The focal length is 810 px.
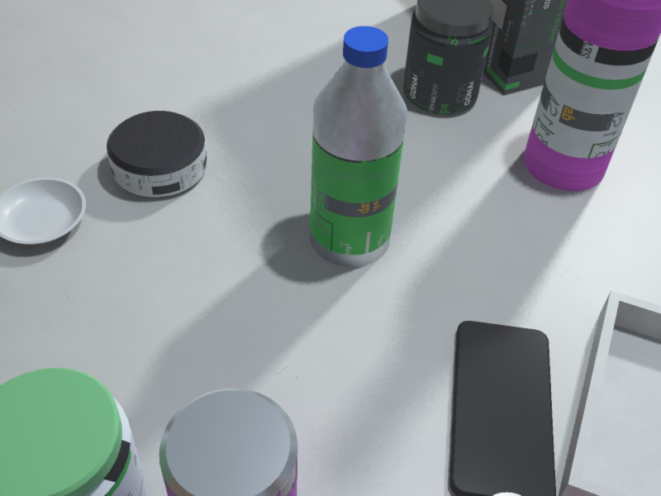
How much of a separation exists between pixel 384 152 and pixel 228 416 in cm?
22.9

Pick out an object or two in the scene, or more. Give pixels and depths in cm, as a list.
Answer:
- jar (447, 54): 74.0 cm
- bottle (356, 154): 57.1 cm
- can (157, 154): 69.3 cm
- bowl (40, 210): 68.6 cm

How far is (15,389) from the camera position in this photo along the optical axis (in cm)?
44.1

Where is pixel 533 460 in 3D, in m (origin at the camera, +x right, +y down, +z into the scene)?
(0.136, 0.143, 0.543)

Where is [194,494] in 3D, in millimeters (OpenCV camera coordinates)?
(-69, 126, 411)

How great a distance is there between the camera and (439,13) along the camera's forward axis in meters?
0.729

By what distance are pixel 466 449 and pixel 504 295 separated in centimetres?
14.9

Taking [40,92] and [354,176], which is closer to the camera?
[354,176]

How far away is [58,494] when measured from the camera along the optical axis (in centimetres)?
40.3

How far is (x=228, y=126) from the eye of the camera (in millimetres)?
774

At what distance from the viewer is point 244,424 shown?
17.28 inches

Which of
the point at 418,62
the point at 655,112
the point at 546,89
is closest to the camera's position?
the point at 546,89

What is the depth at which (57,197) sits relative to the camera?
0.695 m

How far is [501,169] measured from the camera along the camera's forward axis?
2.456ft

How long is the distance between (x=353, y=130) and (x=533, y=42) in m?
0.313

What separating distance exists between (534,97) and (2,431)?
60.5 centimetres

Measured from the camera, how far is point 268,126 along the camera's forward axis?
77.7 centimetres

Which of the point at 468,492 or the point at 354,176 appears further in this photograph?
the point at 354,176
